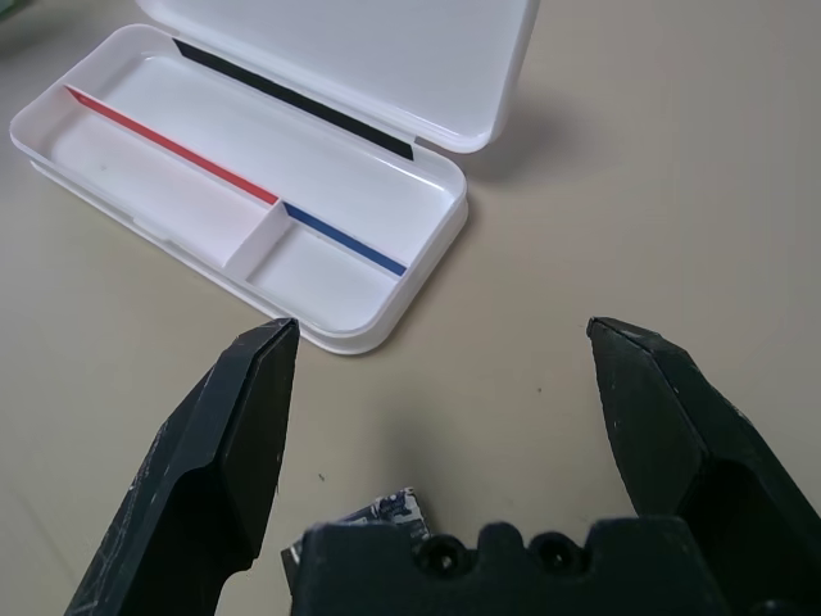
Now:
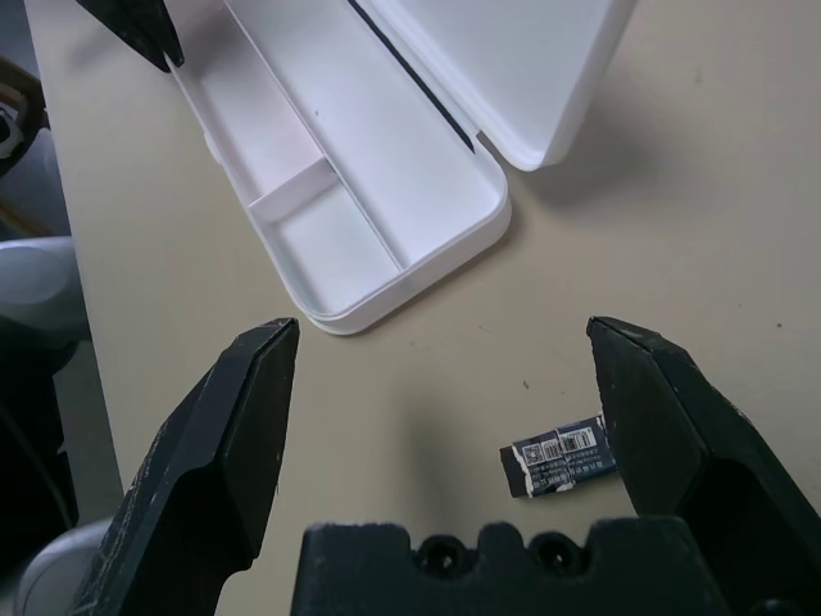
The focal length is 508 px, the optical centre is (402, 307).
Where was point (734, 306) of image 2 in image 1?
[497, 378]
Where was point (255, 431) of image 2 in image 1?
on the gripper
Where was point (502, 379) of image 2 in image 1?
[290, 474]
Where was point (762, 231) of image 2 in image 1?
[518, 306]
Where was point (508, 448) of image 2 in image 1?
[287, 549]
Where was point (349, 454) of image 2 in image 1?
hidden
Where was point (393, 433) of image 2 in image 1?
hidden
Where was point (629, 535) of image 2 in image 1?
on the gripper
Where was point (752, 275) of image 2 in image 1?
[511, 347]
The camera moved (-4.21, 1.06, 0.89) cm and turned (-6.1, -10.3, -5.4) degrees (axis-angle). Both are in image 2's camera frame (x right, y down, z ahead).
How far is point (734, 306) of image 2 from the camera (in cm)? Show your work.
Same point in image 1: (497, 378)
Lens distortion: small
Corrected for the turn = (497, 378) rotated by (6.1, 10.3, 5.4) degrees = (589, 339)
Shift in x = 589 - 734 = -145 px
Pixels from centre = 589 - 402 = 187 px
Depth = (focal length · move right - pixels from centre · move ahead) / shift = (508 · (-4.21) - 187 · 0.89) / (-145) = (-2138.68 - 166.43) / (-145) = -2305.11 / (-145) = 15.9 cm
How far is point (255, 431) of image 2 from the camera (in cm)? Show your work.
Same point in image 1: it moves with the camera, so can't triangulate
Depth by eye ≈ 9.0 cm
